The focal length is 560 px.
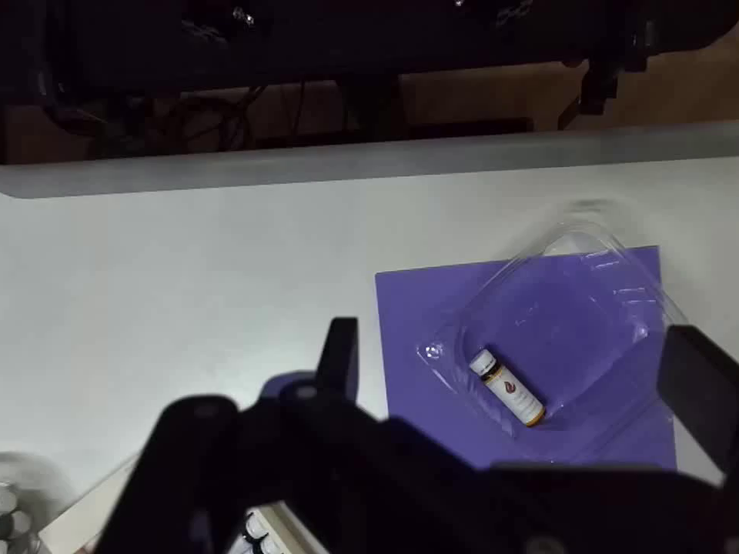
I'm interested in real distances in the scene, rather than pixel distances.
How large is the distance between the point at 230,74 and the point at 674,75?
1087 millimetres

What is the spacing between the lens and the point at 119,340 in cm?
55.8

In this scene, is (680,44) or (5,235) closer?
(680,44)

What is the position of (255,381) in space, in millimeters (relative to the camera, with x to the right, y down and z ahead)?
(-107, 99, 545)

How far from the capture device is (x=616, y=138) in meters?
0.504

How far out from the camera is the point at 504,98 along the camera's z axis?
1269mm

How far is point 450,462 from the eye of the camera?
88 millimetres

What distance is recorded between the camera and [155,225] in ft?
1.808

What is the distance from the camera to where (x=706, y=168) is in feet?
1.630

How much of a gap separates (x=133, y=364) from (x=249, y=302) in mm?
128

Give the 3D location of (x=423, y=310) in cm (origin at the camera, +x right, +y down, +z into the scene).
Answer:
(5.0, 3.1, 52.4)

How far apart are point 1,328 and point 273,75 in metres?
0.360

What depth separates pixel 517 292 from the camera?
0.514 meters

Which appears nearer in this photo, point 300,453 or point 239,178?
point 300,453

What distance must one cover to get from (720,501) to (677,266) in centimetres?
48.9

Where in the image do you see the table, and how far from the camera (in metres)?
[276,312], 0.541 metres

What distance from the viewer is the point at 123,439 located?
561 millimetres

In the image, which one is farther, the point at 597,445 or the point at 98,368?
the point at 98,368
